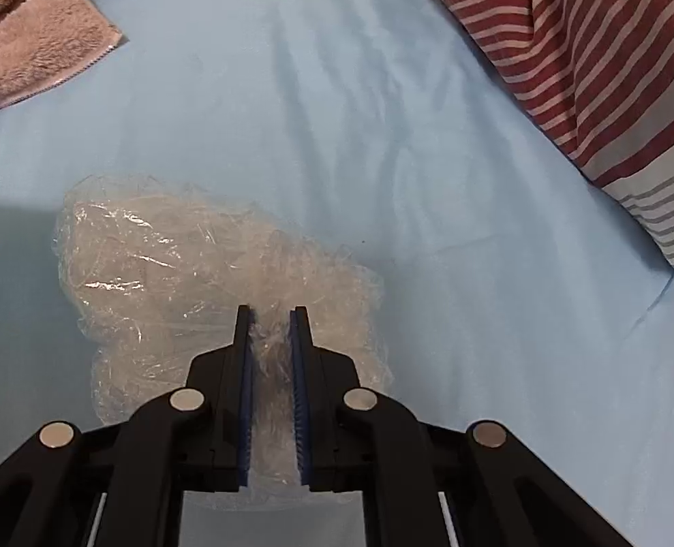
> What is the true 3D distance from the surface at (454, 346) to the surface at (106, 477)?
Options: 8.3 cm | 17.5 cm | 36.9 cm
17.5 cm
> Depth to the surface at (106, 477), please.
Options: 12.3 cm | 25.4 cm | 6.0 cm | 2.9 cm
6.0 cm
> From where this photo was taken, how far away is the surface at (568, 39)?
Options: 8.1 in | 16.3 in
8.1 in
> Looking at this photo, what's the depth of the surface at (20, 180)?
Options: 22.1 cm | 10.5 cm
22.1 cm
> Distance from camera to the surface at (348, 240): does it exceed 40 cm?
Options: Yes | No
No
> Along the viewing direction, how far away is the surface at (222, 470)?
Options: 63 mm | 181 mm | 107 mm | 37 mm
63 mm
